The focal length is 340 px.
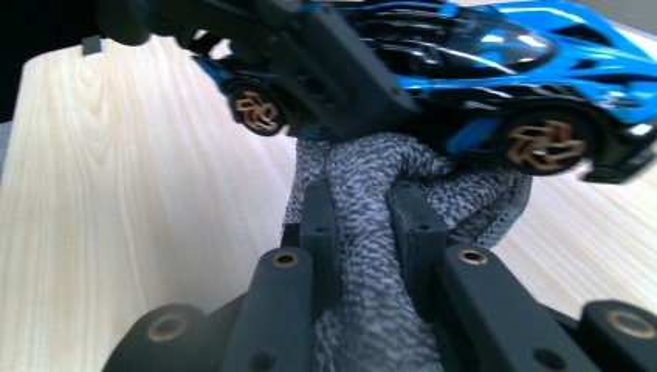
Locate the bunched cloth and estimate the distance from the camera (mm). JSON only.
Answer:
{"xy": [372, 217], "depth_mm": 86}

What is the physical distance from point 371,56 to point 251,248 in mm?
151

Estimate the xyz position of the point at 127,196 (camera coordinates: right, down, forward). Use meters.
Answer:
(-0.144, 0.008, 0.241)

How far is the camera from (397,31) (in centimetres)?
10.6

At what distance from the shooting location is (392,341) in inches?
2.66

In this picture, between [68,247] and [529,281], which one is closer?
[529,281]

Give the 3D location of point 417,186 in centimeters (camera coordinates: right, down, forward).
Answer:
(2.5, 0.0, 9.3)

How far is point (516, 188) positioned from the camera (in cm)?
10.8

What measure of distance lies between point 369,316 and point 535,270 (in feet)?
0.53

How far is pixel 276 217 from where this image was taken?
0.22 metres

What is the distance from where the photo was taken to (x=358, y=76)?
0.09 metres

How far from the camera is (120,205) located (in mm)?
235

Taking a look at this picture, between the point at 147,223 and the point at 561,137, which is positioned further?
the point at 147,223

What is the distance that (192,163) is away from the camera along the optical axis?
26.0 cm

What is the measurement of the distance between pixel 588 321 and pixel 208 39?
0.394 feet

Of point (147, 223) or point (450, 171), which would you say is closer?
point (450, 171)

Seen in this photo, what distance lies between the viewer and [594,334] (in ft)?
0.18

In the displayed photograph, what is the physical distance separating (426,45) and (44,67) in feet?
1.49
